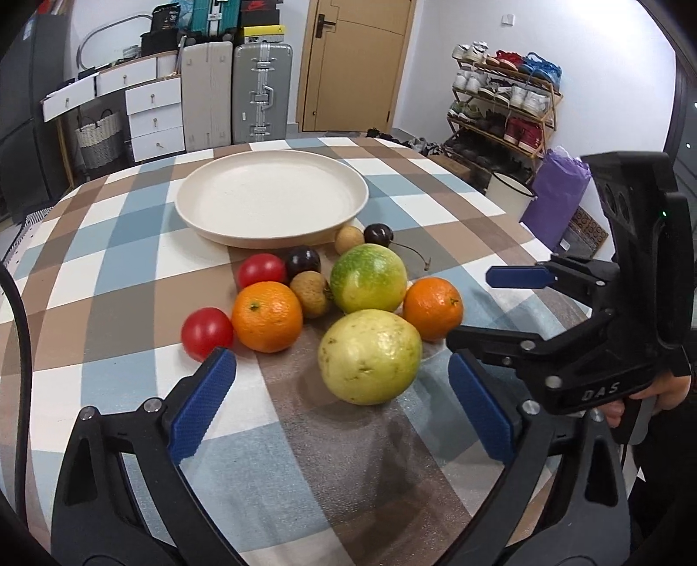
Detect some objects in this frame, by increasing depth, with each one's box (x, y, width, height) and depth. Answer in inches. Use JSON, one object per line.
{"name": "green round fruit", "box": [318, 310, 104, 95], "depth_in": 4.3}
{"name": "red tomato", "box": [181, 307, 52, 55], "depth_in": 4.9}
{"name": "green round fruit", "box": [330, 244, 78, 69], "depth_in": 5.8}
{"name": "red tomato", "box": [237, 253, 50, 36], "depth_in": 6.5}
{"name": "dark cherry", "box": [285, 246, 36, 36], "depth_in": 7.0}
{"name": "dark cherry", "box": [364, 223, 67, 48], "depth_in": 8.7}
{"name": "white round plate", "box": [175, 150, 194, 99], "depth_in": 10.7}
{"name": "purple bag", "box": [521, 147, 70, 102], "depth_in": 35.1}
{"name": "white trash bin", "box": [486, 172, 51, 50], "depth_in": 39.2}
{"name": "silver suitcase", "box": [181, 41, 52, 111], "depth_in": 39.7}
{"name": "silver suitcase", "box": [232, 43, 60, 101], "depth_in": 45.1}

